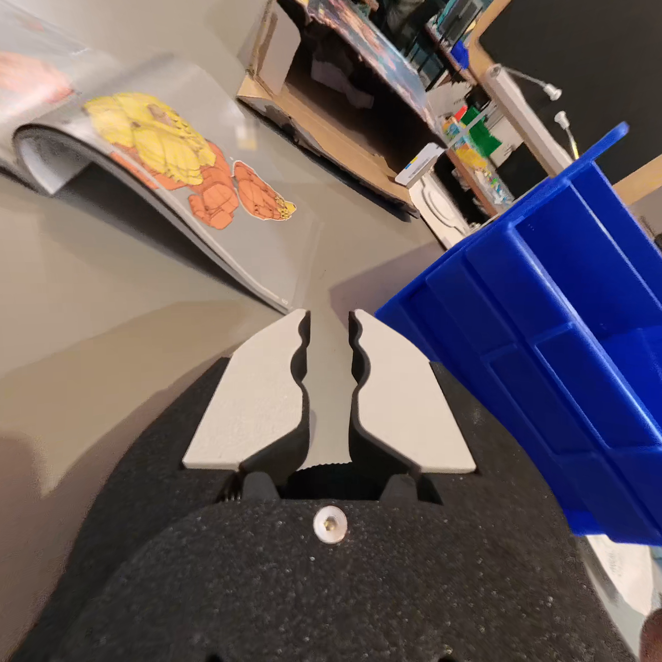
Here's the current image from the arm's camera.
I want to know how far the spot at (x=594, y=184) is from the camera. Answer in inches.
12 in.
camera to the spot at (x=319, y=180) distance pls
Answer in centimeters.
31 cm.
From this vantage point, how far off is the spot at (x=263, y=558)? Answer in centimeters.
5 cm.
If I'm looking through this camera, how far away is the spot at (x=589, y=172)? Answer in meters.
0.31 m.
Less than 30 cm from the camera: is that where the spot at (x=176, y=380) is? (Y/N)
Y.
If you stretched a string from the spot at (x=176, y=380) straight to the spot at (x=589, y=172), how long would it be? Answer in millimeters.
456 mm.
